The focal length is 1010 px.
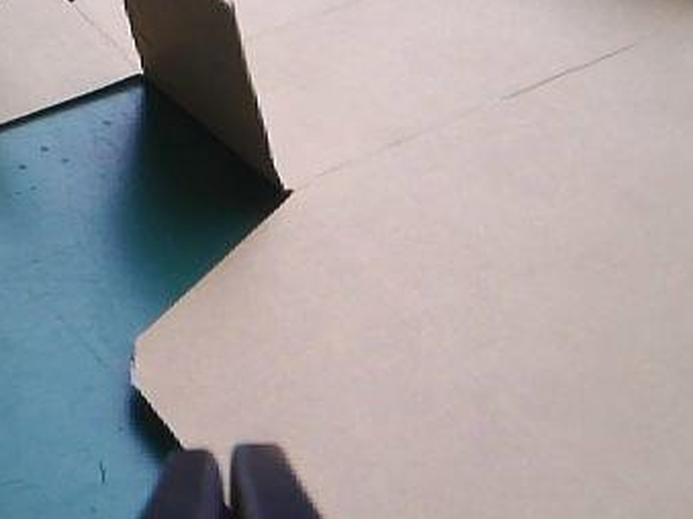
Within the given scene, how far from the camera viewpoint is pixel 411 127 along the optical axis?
1.422 ft

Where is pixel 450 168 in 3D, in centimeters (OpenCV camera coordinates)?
(4.2, -3.7, 41.8)

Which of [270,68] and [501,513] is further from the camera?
[270,68]

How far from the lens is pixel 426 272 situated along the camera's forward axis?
1.232ft

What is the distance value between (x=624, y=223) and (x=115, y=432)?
217 millimetres

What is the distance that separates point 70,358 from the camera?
0.323 meters

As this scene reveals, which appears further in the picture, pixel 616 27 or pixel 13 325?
pixel 616 27

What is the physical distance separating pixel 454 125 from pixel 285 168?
8.1 cm

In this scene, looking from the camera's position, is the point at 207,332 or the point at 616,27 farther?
the point at 616,27

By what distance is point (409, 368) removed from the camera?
343 mm

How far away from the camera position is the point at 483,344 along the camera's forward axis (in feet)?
1.168

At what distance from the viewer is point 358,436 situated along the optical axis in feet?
1.051

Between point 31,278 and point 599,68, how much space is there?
28.1cm

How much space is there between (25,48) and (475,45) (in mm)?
206

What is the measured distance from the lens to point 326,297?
0.359 m

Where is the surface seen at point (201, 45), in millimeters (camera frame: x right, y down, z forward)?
(-54, -80, 375)

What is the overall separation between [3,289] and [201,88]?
114 mm

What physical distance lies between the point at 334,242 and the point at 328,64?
112mm

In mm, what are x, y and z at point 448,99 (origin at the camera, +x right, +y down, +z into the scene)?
(44, -70, 451)

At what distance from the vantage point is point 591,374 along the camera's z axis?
0.355 m

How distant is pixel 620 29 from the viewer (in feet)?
1.671
